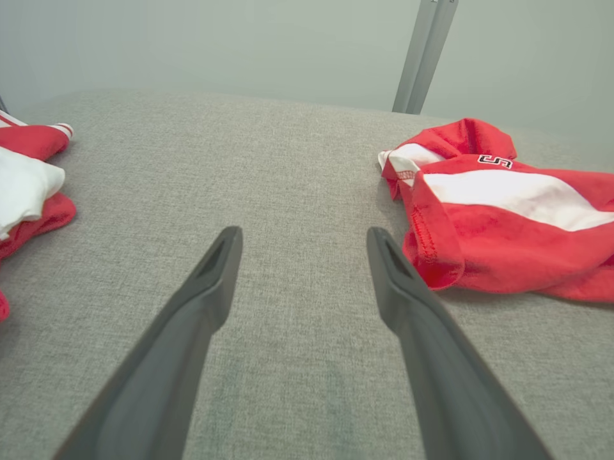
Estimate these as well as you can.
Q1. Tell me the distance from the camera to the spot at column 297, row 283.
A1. 7.1 inches

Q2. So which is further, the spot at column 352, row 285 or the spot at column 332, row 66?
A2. the spot at column 332, row 66

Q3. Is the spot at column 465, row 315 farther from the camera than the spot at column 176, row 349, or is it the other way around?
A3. the spot at column 465, row 315

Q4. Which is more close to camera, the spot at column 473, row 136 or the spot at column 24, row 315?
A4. the spot at column 24, row 315

